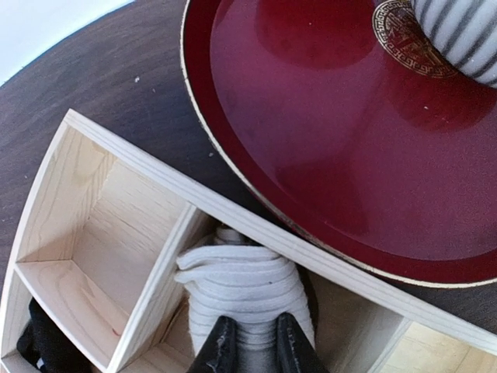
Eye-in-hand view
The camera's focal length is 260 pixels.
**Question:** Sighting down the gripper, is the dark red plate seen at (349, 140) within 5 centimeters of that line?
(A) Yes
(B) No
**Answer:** B

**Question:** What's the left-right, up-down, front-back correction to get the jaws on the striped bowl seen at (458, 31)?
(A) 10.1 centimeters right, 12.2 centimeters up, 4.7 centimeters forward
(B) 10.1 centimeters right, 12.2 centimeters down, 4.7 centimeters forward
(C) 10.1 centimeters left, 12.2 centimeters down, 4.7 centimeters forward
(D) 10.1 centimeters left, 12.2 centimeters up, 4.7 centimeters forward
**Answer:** A

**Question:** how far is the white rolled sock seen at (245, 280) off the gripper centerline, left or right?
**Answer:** 0.4 centimeters left

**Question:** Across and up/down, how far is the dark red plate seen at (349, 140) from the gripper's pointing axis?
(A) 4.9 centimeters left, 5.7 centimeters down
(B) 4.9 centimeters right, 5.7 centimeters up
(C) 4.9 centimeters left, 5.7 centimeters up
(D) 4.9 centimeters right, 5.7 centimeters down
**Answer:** B

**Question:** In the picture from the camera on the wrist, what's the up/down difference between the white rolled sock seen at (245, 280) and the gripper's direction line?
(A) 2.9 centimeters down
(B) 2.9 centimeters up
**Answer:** B

